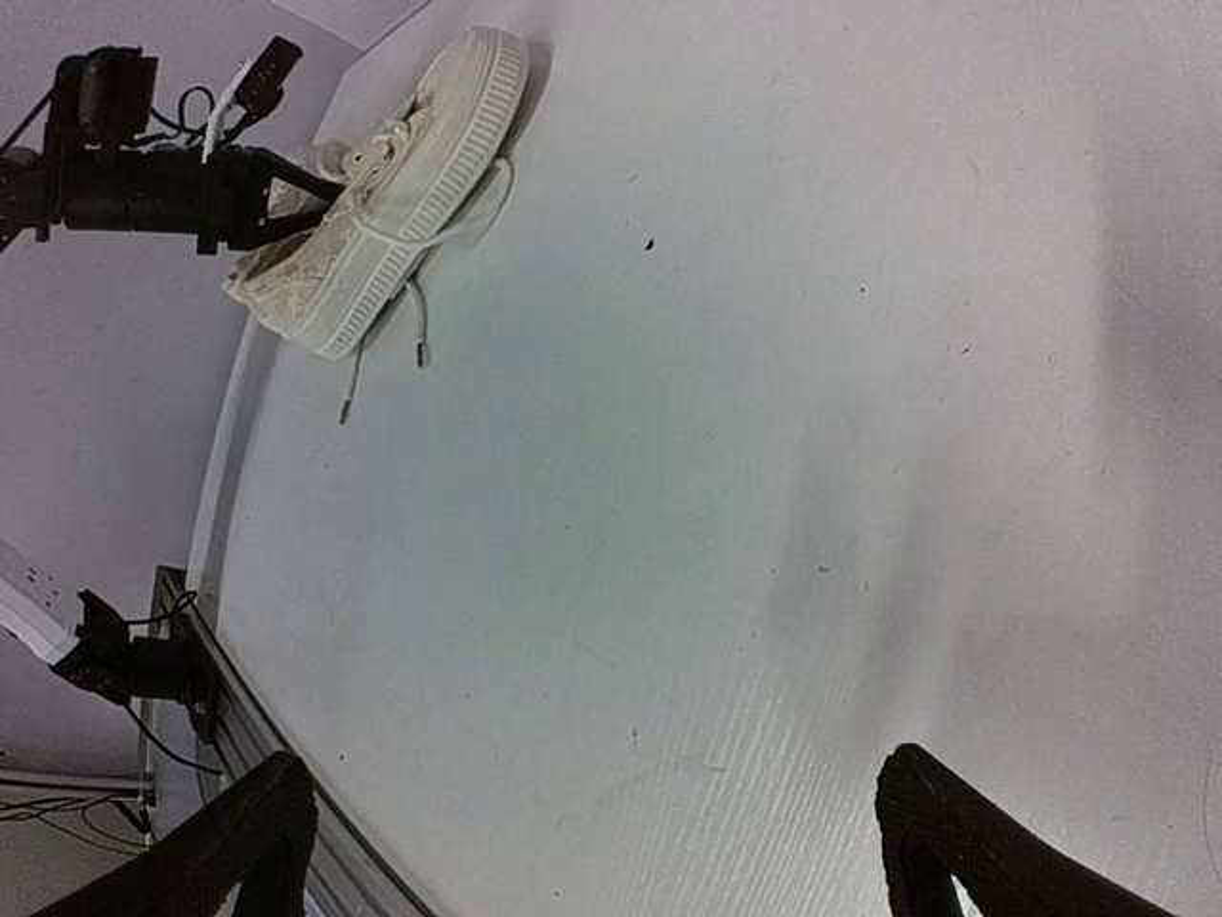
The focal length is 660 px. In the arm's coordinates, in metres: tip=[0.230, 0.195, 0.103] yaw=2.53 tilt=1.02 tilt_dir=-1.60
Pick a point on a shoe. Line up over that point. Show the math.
Shoe: pixel (319, 285)
Spot straight below the gripper: (856, 726)
Offset right in the image: about -0.294 m
Offset up in the image: about 0.257 m
Image right, in the arm's axes = (cos(yaw), sin(yaw)) = (cos(2.53), sin(2.53)) = (-0.819, 0.574)
Image up, in the arm's axes = (-sin(yaw), cos(yaw)) = (-0.574, -0.819)
Move = offset right * image right + offset up * image up = -0.294 * (-0.819, 0.574) + 0.257 * (-0.574, -0.819) = (0.093, -0.379) m
Target = tip + move = (0.230, 0.195) + (0.093, -0.379) = (0.323, -0.184) m
Distance to move = sqrt(0.093^2 + (-0.379)^2) = 0.390 m
Lined up before moving (within 0.02 m)? 0.390 >= 0.02, so no
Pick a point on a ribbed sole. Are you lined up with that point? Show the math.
Ribbed sole: pixel (329, 335)
Spot straight below the gripper: (856, 726)
Offset right in the image: about -0.314 m
Offset up in the image: about 0.235 m
Image right, in the arm's axes = (cos(yaw), sin(yaw)) = (cos(2.53), sin(2.53)) = (-0.819, 0.574)
Image up, in the arm's axes = (-sin(yaw), cos(yaw)) = (-0.574, -0.819)
Move = offset right * image right + offset up * image up = -0.314 * (-0.819, 0.574) + 0.235 * (-0.574, -0.819) = (0.122, -0.373) m
Target = tip + move = (0.230, 0.195) + (0.122, -0.373) = (0.352, -0.178) m
Distance to move = sqrt(0.122^2 + (-0.373)^2) = 0.392 m
Lined up (within 0.02 m)? 0.392 >= 0.02, so no
